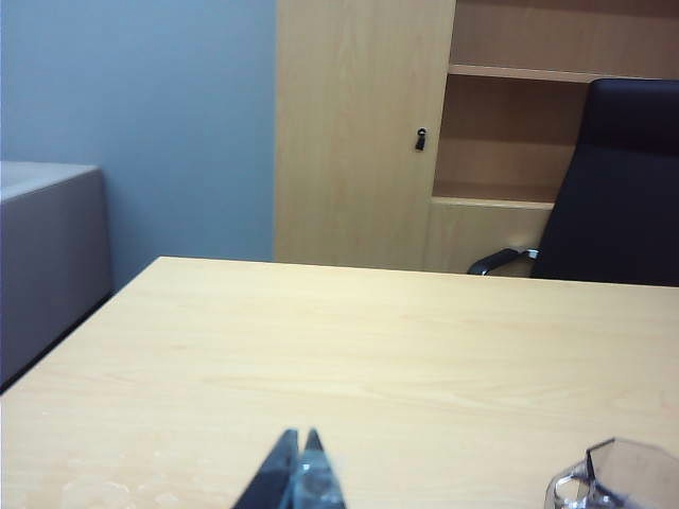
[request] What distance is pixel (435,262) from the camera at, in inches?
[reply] ~67.6 in
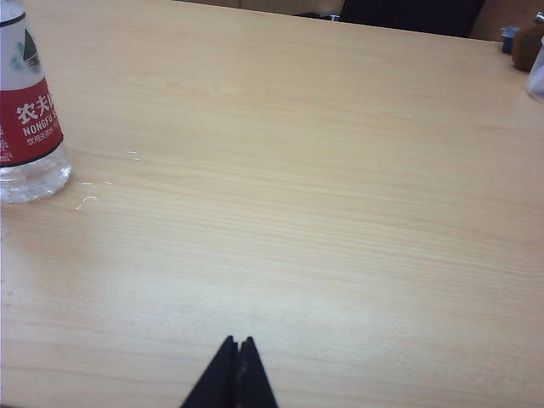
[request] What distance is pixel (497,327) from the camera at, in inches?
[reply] ~9.8 in
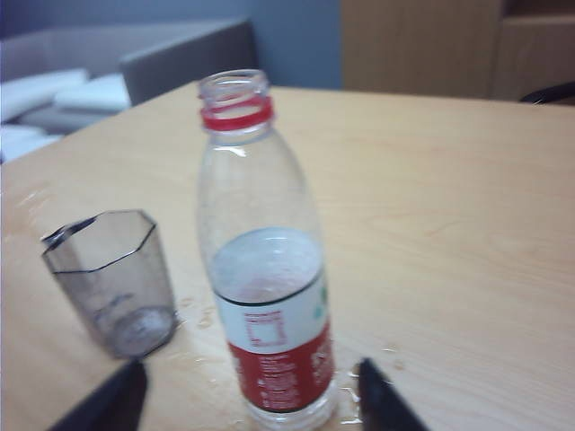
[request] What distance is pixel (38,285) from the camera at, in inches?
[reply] ~17.5 in
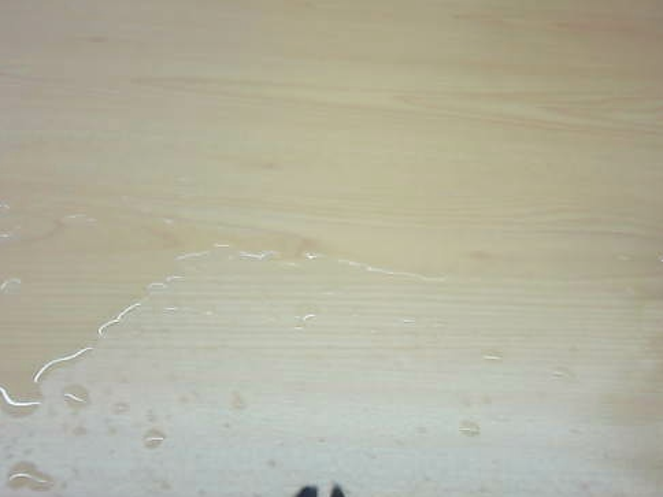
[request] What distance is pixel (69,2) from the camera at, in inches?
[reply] ~25.0 in
